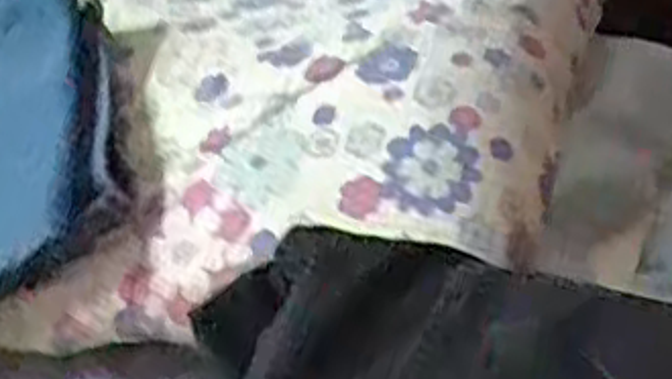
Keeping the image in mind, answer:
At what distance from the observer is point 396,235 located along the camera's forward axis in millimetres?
614

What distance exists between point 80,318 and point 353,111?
194mm

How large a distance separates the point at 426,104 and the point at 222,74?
0.126 m

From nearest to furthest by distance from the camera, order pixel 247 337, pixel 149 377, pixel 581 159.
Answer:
pixel 247 337 → pixel 149 377 → pixel 581 159

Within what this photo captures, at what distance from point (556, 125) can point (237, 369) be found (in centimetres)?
28.2

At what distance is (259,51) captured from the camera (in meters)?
0.706

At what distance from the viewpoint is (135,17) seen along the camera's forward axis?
75.3 cm

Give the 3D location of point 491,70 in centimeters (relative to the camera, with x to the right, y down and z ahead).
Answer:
(8.8, -6.8, 67.7)

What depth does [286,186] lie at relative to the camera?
64.3 cm

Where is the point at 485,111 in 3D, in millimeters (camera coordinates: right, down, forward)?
(81, -43, 651)

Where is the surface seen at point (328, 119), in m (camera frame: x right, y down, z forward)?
(-0.004, -0.039, 0.653)

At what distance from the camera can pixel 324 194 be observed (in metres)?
0.636

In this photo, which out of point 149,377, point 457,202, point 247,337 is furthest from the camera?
point 149,377

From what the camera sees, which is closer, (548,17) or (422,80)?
(422,80)

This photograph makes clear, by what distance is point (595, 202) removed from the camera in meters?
0.747

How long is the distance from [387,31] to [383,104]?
2.66 inches

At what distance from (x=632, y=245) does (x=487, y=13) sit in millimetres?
177

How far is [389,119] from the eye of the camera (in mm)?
647

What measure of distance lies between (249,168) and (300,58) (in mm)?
82

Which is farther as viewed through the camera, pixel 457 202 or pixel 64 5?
pixel 64 5

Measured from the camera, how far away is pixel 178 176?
0.664 meters

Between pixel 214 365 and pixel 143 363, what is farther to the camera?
pixel 143 363

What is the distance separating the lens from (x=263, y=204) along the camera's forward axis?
0.643 m
